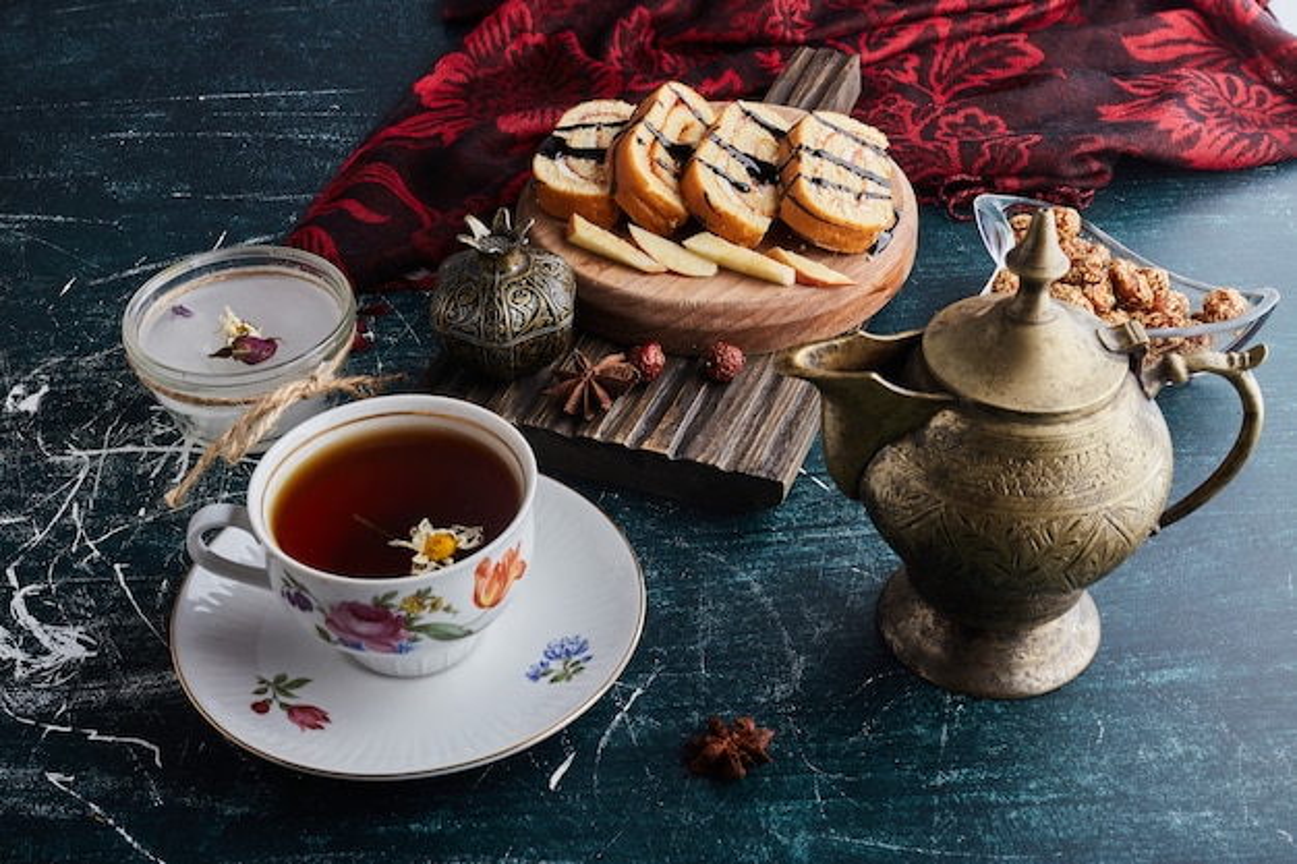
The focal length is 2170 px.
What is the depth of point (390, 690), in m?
0.71
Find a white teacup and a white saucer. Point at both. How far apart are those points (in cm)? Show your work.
White teacup: at (378, 537), depth: about 71.6 cm
White saucer: at (434, 707), depth: about 70.5 cm
Gap across the image: about 5.8 cm
Depth gap = 71.6 - 70.5 = 1.1 cm
Total distance = sqrt(gap across the image^2 + depth gap^2) = sqrt(5.8^2 + 1.1^2) = 5.9 cm
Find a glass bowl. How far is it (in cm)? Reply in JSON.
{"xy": [1192, 289], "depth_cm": 87.7}
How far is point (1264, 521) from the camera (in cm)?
79.7
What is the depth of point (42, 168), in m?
1.02
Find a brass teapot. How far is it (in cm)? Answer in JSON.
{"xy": [1010, 471], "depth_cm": 66.6}
